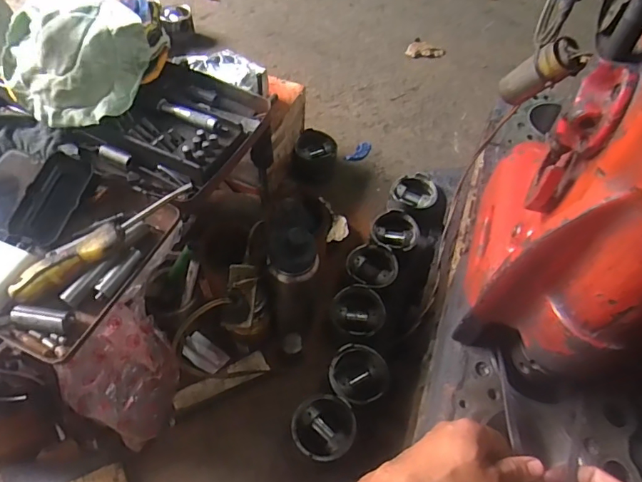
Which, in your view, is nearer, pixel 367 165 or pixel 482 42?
pixel 367 165

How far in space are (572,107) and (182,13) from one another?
50.21 inches

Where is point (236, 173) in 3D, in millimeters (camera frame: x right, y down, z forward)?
(-172, -137, 951)

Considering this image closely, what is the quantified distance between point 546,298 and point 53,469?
73.2 cm

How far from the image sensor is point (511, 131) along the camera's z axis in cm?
74.6

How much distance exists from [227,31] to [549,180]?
49.83 inches

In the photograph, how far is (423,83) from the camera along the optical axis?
52.47 inches

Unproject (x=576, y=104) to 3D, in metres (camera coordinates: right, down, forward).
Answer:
(0.181, -0.097, 0.332)

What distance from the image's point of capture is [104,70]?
563 millimetres

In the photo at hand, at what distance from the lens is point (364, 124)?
3.918 ft

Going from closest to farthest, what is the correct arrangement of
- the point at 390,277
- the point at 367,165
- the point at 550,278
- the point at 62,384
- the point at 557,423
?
the point at 550,278, the point at 557,423, the point at 62,384, the point at 390,277, the point at 367,165

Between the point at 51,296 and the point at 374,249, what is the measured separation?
1.807 feet

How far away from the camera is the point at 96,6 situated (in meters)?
0.579

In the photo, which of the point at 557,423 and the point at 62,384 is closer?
the point at 557,423

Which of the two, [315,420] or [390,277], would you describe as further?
[390,277]

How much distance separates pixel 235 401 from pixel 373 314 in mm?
273

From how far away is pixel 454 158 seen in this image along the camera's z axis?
114.7 centimetres

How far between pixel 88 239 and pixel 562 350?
1.526ft

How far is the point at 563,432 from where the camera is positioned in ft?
1.540

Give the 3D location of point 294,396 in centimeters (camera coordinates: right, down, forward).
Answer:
(-4.4, 25.8, 77.7)

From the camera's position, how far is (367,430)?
68.6 cm

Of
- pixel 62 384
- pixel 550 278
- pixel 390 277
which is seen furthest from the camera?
pixel 390 277

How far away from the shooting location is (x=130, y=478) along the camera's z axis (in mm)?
696
